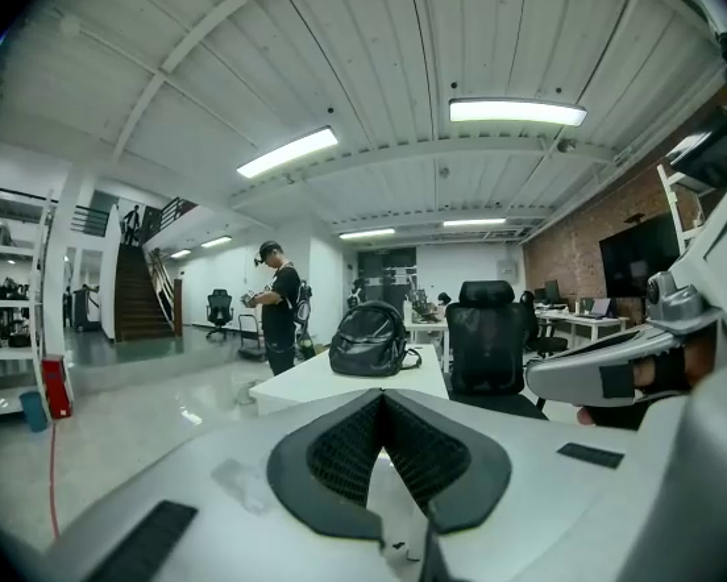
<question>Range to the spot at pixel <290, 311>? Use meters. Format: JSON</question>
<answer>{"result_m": 1.711}</answer>
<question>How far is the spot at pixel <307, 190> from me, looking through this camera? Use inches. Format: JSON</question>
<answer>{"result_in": 118.3}</answer>
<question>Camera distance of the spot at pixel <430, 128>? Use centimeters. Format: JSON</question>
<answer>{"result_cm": 172.5}</answer>
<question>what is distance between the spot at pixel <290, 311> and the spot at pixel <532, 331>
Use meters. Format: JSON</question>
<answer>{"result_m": 2.977}</answer>
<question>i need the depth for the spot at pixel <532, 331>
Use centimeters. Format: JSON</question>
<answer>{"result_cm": 214.0}</answer>
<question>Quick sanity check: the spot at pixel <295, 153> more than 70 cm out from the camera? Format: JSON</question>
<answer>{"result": true}</answer>
